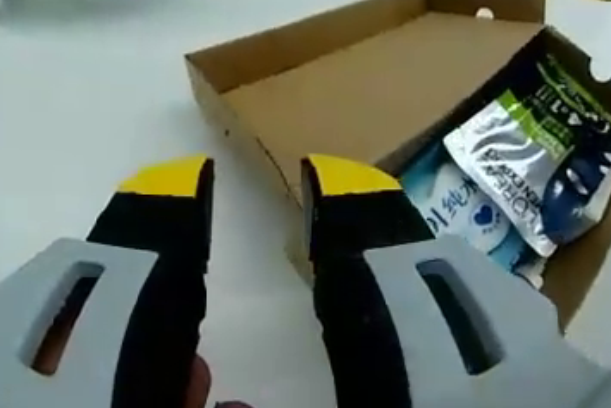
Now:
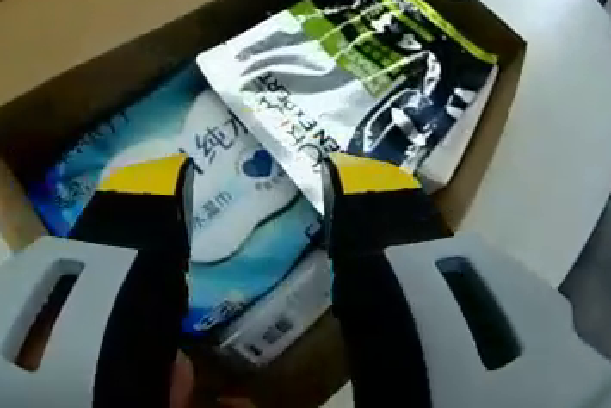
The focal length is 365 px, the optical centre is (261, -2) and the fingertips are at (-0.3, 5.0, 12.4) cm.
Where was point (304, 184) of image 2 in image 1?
[519, 226]
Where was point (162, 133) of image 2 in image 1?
[418, 196]
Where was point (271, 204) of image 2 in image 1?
[491, 243]
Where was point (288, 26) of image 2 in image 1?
[498, 113]
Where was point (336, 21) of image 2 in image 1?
[527, 106]
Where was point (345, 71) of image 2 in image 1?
[537, 144]
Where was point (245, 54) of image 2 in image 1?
[474, 135]
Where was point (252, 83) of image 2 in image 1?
[480, 156]
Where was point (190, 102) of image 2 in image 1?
[435, 172]
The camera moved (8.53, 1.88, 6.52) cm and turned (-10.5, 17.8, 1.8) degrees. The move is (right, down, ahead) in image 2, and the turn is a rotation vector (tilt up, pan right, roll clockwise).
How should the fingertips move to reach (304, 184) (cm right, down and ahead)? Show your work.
In image 1: (519, 226)
Lens distortion: too large to triangulate
Depth ≈ 14.6 cm
Right of the camera ≈ 1.9 cm
Down from the camera ≈ 8.2 cm
From the fingertips = (right, down, depth) - fingertips = (1.9, 8.2, 14.6) - (-0.3, 5.0, 12.4) = (2.2, 3.2, 2.2) cm
Would closing now pinch that exact spot? no
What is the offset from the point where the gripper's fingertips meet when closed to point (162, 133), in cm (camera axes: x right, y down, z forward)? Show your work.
In image 1: (418, 196)
Lens distortion: too large to triangulate
Depth ≈ 16.7 cm
Right of the camera ≈ -4.9 cm
Down from the camera ≈ 6.6 cm
From the fingertips = (right, down, depth) - fingertips = (-4.9, 6.6, 16.7) - (-0.3, 5.0, 12.4) = (-4.6, 1.6, 4.3) cm
Would closing now pinch that exact spot? no
